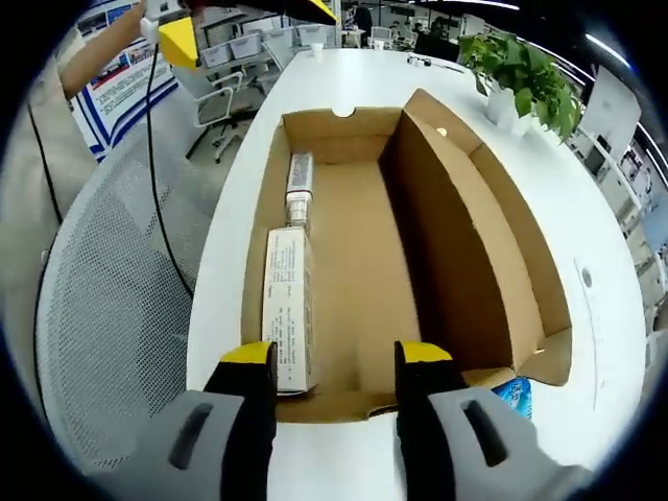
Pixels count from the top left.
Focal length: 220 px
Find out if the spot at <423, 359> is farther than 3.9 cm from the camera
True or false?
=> true
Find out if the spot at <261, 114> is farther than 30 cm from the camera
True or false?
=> true
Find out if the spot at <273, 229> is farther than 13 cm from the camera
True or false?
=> true
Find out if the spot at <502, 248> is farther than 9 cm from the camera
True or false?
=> true
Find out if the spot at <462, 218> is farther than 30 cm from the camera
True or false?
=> false
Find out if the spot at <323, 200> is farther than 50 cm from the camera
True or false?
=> false
